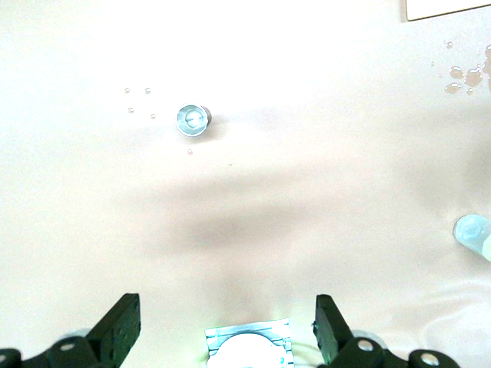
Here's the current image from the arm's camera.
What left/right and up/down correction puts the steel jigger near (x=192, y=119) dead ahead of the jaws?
0.075 m to the left and 0.139 m up should do it.
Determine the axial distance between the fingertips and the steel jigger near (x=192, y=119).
The steel jigger near (x=192, y=119) is 0.299 m ahead.
